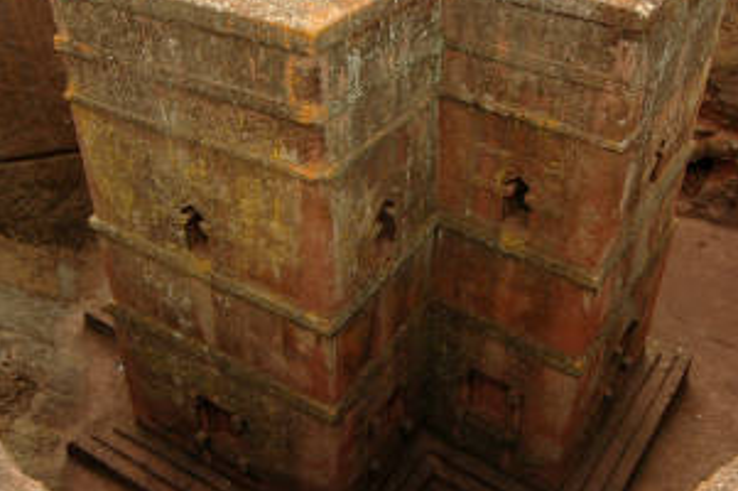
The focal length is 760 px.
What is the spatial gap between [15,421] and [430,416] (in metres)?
4.55

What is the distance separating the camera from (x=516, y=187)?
20.6 ft

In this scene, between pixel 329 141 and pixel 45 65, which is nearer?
pixel 329 141

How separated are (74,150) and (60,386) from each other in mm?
2866

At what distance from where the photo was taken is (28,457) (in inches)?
335

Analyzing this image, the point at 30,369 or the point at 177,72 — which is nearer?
the point at 177,72

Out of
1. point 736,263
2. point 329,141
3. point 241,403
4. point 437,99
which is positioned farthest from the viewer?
point 736,263

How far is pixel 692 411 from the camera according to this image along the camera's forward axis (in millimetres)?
9232

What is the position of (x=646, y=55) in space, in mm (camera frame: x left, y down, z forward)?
(-1904, -1311, 5006)

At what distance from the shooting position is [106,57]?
5567 mm

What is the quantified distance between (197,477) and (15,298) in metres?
3.47

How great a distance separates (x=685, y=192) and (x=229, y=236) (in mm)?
9010

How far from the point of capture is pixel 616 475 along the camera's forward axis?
8176 mm

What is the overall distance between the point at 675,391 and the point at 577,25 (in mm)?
5557

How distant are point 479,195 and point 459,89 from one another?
3.30 feet

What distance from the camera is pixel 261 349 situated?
6.61 meters

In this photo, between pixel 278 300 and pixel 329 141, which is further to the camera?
pixel 278 300

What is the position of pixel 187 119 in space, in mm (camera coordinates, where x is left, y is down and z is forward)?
(1318, -935, 5464)

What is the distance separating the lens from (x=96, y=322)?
9.85 meters

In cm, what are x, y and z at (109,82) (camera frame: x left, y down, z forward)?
(198, -126, 571)

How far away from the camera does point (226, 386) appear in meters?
7.23

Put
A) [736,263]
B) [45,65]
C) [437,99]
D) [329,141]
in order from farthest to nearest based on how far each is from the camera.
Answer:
[736,263] > [45,65] > [437,99] > [329,141]

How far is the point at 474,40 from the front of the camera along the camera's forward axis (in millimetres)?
5582
